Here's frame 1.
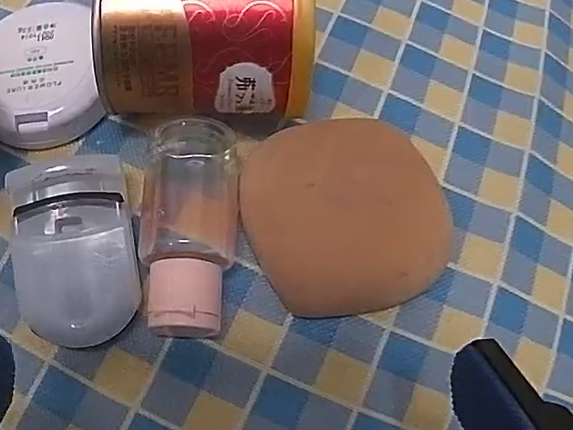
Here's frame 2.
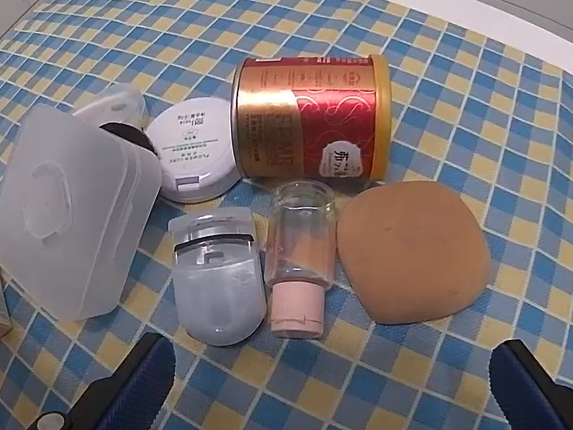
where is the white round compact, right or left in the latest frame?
Left.
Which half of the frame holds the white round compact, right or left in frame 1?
Left.
